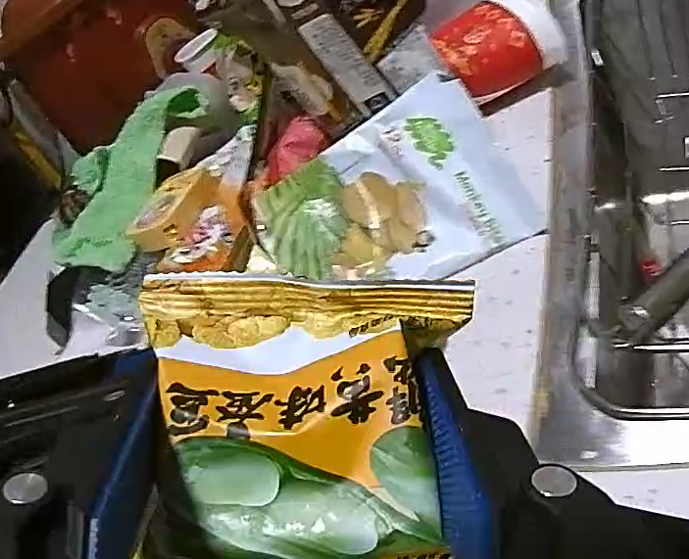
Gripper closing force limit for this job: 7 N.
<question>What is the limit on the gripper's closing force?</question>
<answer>7 N</answer>
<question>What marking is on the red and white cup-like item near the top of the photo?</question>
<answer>It has a lighter, gold-coloured design printed on the red.</answer>
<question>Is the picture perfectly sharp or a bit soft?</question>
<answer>A bit soft and grainy</answer>
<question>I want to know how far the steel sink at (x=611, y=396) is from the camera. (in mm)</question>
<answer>The steel sink at (x=611, y=396) sits about 214 mm away.</answer>
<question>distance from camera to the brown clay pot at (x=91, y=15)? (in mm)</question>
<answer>462 mm, roughly.</answer>
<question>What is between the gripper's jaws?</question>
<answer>A yellow and green snack packet</answer>
